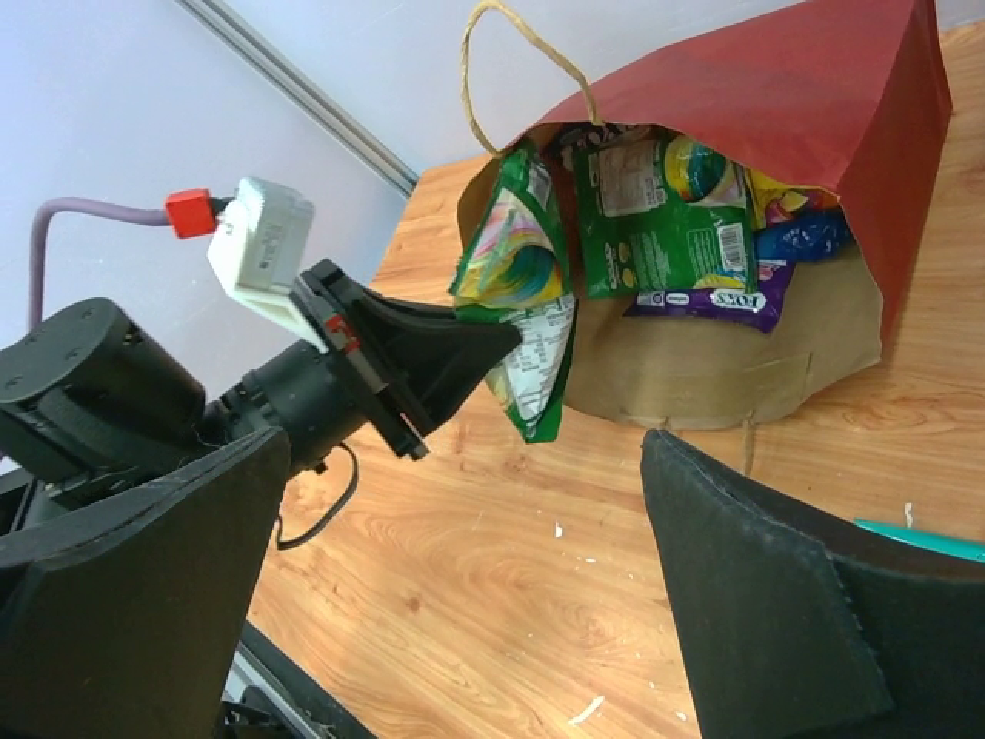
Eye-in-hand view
- Which is closer to the fingertips of the gripper in this image, the paper bag near (822, 93) or the teal packet near (662, 199)?
= paper bag
- Which object is farther from the gripper's fingertips in 3D space, the glossy green packet near (511, 276) or the purple packet near (757, 308)?
= purple packet
